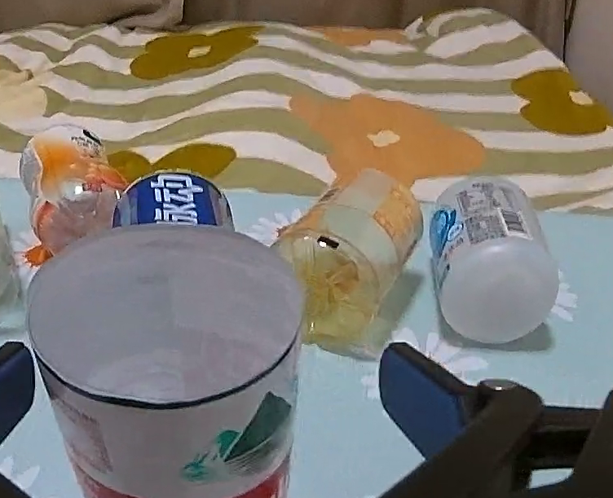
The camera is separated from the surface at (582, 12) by 1257 millimetres.
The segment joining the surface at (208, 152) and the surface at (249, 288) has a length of 668 millimetres.
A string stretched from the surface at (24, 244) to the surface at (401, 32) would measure 1211 millimetres.
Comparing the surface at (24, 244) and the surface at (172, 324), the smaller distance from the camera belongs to the surface at (172, 324).
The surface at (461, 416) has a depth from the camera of 104 millimetres.
